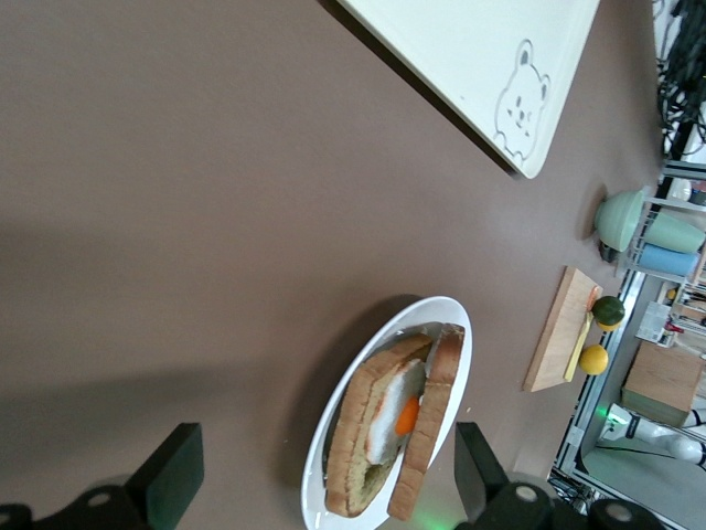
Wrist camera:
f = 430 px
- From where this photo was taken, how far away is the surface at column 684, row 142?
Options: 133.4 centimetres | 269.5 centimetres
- 133.4 centimetres
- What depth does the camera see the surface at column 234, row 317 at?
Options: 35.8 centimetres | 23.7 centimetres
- 23.7 centimetres
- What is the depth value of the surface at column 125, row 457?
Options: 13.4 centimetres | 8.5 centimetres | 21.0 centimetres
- 21.0 centimetres
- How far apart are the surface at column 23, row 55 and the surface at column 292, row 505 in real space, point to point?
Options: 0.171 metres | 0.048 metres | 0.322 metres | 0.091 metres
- 0.322 metres
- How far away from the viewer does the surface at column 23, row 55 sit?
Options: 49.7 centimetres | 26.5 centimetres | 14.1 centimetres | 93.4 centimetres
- 14.1 centimetres
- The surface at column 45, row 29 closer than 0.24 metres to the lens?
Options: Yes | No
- Yes
